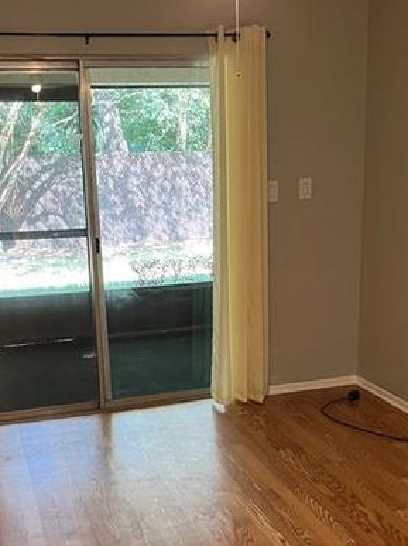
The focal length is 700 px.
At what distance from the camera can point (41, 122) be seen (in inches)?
155

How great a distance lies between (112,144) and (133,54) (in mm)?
502

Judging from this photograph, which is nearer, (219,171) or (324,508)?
(324,508)

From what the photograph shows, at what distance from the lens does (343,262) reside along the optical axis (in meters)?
4.49

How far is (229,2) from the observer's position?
4.04 m

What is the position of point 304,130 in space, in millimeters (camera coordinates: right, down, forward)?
(593, -836, 4266)

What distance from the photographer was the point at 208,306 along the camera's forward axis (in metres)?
4.45

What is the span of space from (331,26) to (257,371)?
2.07m

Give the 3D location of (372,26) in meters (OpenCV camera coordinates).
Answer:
(0.98, -1.43, 4.25)

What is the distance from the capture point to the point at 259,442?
3709 mm

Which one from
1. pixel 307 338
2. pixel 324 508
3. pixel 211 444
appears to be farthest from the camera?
pixel 307 338

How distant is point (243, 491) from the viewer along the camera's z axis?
3162 mm

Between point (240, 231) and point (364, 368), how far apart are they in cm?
128

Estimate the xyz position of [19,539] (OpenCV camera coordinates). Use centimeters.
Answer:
(-75, 108, 276)

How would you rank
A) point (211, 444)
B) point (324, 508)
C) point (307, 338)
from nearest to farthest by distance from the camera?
point (324, 508)
point (211, 444)
point (307, 338)

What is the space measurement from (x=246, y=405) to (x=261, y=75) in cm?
191

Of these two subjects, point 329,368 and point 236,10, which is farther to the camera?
point 329,368

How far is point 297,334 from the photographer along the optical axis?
14.6 ft

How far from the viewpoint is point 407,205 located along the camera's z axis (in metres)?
4.03

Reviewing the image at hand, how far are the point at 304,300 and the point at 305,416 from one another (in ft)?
2.50

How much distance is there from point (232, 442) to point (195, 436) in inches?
8.4

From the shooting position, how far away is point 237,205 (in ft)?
13.3
